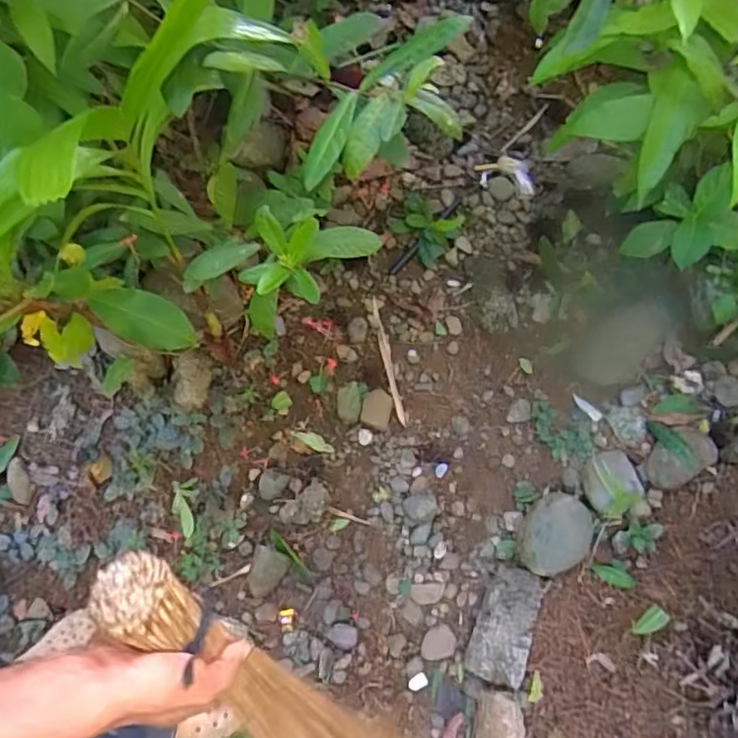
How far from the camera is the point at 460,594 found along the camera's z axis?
92.0 cm

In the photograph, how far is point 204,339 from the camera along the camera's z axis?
3.241 feet

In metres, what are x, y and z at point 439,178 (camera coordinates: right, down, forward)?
(0.133, -0.358, 1.109)

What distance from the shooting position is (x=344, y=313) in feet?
3.471

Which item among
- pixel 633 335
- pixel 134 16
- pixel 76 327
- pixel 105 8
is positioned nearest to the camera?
pixel 105 8

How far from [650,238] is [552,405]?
0.997ft

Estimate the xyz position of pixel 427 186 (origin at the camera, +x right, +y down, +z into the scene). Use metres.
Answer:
(0.111, -0.342, 1.109)

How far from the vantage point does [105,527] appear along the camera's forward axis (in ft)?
3.405

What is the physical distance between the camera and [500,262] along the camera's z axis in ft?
3.422

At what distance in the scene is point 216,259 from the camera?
25.96 inches

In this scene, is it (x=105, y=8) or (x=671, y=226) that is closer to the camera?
(x=105, y=8)

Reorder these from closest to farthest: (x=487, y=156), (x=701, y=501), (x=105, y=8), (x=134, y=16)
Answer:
(x=105, y=8), (x=134, y=16), (x=701, y=501), (x=487, y=156)

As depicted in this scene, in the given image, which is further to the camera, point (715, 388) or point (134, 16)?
point (715, 388)

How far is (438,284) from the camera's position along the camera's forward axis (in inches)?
42.06

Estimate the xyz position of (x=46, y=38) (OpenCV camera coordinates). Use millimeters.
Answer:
(-335, -345, 631)

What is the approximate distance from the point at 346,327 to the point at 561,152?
510mm

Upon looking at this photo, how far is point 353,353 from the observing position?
104.8 cm

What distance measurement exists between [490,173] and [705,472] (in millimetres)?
623

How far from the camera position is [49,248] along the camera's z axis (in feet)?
2.690

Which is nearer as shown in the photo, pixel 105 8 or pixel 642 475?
pixel 105 8

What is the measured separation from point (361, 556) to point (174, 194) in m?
0.609

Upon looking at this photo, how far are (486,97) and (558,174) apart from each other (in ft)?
0.712

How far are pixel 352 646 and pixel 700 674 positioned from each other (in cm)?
48.6
